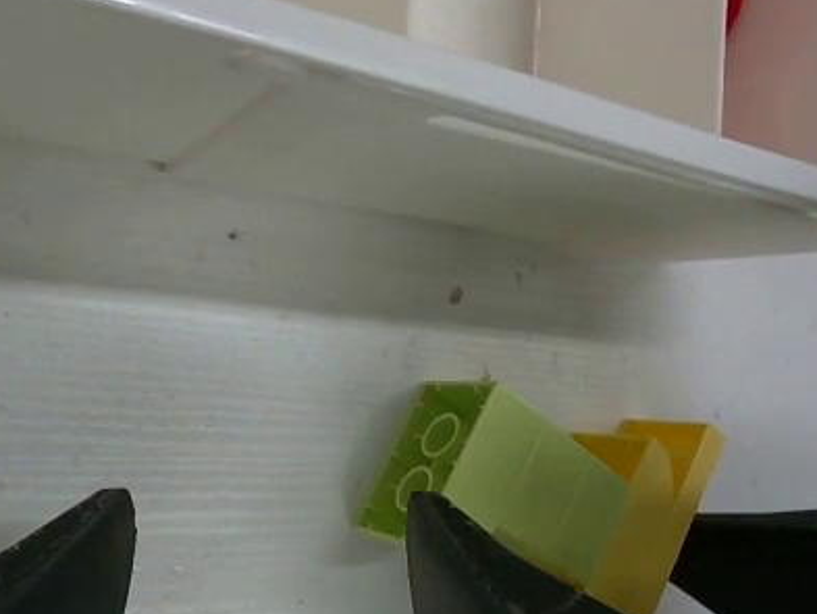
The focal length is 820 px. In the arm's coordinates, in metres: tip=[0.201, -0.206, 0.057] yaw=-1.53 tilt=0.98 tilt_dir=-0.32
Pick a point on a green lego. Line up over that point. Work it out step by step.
Green lego: pixel (470, 444)
Where the gripper would land: (184, 487)
Gap right in the image ≈ 0.063 m
Gap up in the image ≈ 0.009 m
Image right, in the arm's axes = (cos(yaw), sin(yaw)) = (cos(-1.53), sin(-1.53)) = (0.041, -0.999)
Image up, in the arm's axes = (-sin(yaw), cos(yaw)) = (0.999, 0.041)
Move = gap right × image right + gap up × image up = 0.063 × (0.041, -0.999) + 0.009 × (0.999, 0.041) = (0.012, -0.063) m
New position = tip + move = (0.201, -0.206) + (0.012, -0.063) = (0.213, -0.269) m
Distance to move = √(0.012² + (-0.063)²) = 0.064 m
Lined up to begin with (within 0.02 m)? 0.064 ≥ 0.02, so no
